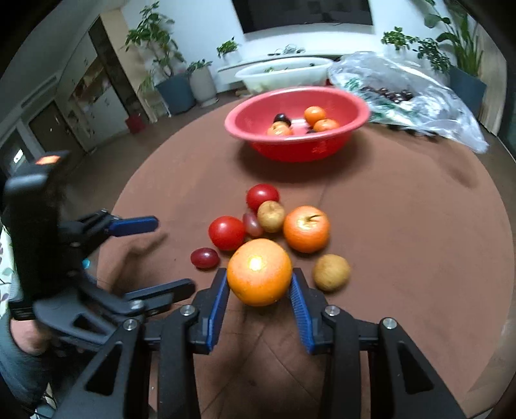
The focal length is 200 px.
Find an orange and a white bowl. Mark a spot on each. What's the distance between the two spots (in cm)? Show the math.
Orange: at (260, 267), depth ≈ 10.3 cm
White bowl: at (294, 72), depth ≈ 28.4 cm
Gap across the image ≈ 31.3 cm
Depth gap = 28.4 - 10.3 = 18.1 cm
Distance = sqrt(gap across the image^2 + depth gap^2) = sqrt(31.3^2 + 18.1^2) = 36.2 cm
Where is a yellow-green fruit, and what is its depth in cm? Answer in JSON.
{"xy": [332, 271], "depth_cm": 12.5}
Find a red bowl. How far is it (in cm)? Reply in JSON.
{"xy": [248, 122], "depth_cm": 27.4}
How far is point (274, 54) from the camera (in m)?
1.492
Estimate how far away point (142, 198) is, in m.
0.288
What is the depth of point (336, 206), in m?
0.184
